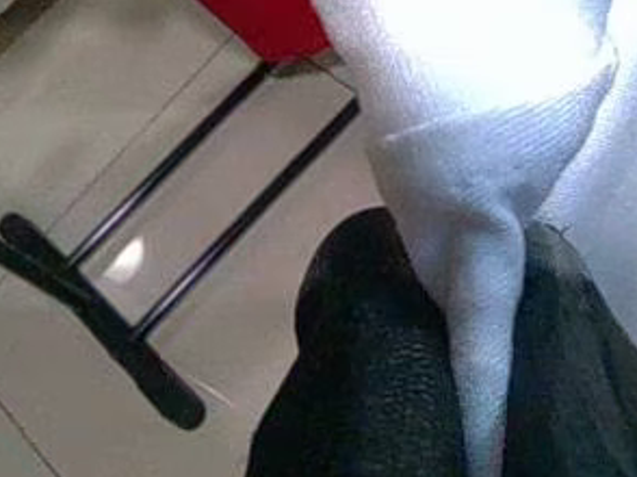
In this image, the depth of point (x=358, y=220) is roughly 7.8 cm.
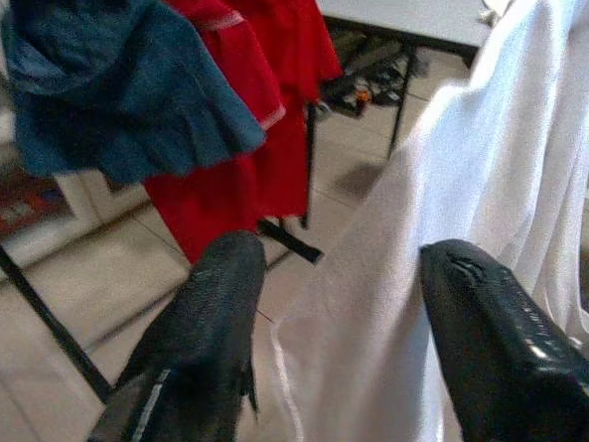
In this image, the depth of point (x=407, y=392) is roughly 10.2 cm.
